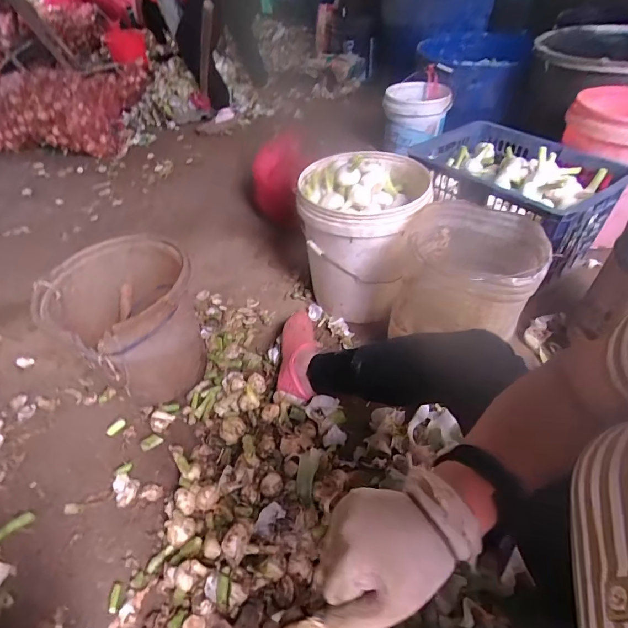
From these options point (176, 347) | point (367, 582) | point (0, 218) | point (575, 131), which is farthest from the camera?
point (0, 218)

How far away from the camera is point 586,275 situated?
107.7 cm

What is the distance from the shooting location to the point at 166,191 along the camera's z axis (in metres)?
1.661

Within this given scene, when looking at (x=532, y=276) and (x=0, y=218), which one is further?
(x=0, y=218)

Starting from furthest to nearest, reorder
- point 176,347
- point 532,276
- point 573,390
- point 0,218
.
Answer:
point 0,218
point 176,347
point 532,276
point 573,390

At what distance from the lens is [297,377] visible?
820mm

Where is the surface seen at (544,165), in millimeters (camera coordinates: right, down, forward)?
(644, -415, 1089)

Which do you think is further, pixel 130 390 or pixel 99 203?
pixel 99 203

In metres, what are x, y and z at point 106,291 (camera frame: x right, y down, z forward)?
(-0.466, -0.051, 0.876)

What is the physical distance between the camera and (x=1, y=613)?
24.24 inches

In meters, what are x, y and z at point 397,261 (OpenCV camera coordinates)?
(0.188, -0.119, 0.878)

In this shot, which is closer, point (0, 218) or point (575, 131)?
point (575, 131)

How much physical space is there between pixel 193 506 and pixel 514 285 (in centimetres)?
66.7

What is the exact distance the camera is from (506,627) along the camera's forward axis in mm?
512

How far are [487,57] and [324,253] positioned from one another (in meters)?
1.779

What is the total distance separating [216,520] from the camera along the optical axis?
658 millimetres

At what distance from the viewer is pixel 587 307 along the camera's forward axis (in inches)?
32.87

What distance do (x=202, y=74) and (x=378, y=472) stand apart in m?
1.791

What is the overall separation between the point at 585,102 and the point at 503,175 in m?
0.299

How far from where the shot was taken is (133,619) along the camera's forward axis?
1.959 ft

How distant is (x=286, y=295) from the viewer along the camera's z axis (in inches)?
43.90

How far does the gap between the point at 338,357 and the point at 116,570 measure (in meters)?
0.526

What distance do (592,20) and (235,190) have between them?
1.593m
